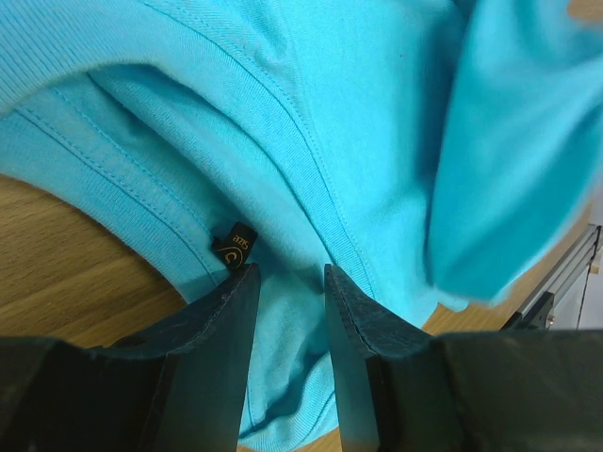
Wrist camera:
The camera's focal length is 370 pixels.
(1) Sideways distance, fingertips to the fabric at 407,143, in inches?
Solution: right: 2.3 in
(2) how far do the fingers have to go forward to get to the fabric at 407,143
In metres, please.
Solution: 0.074 m
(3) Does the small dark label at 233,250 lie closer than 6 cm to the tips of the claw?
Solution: yep
